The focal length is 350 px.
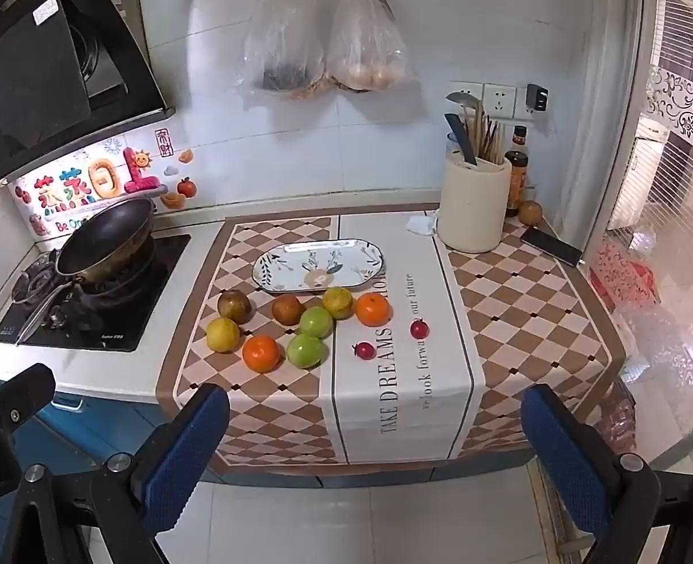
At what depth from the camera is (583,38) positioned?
559 millimetres

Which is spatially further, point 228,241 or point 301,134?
point 228,241

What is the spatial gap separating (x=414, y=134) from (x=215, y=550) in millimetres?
1461

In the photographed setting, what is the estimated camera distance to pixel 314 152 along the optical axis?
2.770 ft

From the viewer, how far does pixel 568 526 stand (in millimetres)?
792

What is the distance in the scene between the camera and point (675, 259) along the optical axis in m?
0.50

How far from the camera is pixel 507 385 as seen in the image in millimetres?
526

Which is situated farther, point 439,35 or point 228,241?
point 228,241

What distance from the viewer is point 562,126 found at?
747mm

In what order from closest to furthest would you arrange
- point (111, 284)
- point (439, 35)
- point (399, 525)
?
point (439, 35), point (111, 284), point (399, 525)

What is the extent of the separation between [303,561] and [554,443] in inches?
47.55

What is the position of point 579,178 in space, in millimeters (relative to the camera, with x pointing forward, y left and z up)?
(708, -570, 260)

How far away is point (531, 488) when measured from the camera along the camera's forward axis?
0.98m

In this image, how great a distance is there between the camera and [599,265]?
2.477ft

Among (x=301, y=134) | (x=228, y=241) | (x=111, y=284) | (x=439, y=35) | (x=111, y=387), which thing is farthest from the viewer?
(x=228, y=241)

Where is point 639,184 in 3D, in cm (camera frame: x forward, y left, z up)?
(61.9, -71.3, 24.6)

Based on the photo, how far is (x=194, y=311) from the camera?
2.290 ft

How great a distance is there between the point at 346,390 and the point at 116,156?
0.89 metres

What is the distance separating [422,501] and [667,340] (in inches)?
36.07

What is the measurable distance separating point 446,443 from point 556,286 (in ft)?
1.33

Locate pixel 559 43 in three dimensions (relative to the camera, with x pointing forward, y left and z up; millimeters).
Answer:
(593, -501, 586)

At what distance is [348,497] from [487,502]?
489 mm

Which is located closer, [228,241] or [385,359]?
[385,359]
